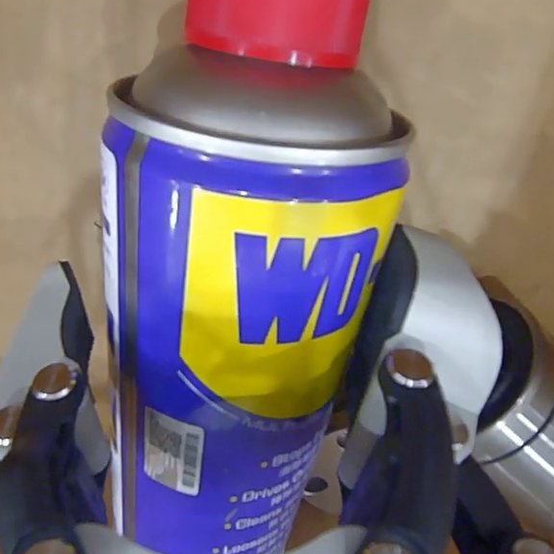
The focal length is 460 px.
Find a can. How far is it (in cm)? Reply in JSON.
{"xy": [242, 256], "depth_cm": 7.8}
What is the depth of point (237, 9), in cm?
7.4
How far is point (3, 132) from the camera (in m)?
0.135
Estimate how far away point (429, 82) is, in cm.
12.1
